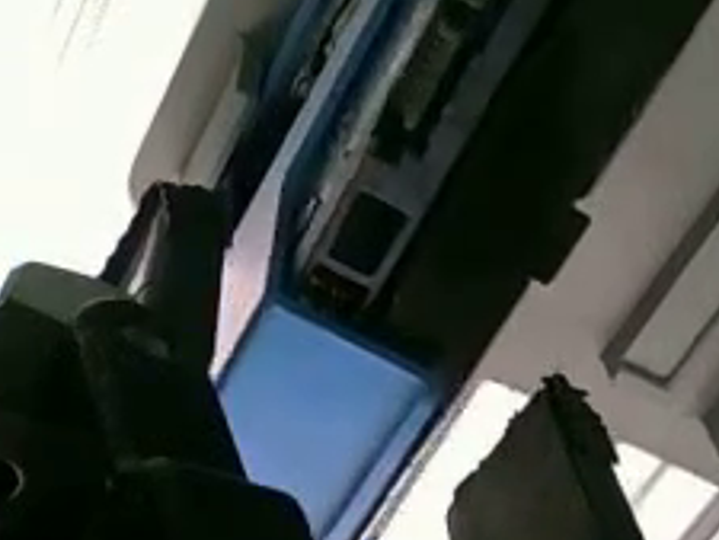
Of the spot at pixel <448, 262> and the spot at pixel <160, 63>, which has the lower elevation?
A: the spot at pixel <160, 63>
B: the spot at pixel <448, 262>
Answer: A
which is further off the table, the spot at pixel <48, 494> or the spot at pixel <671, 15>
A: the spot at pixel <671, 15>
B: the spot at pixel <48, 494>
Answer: B
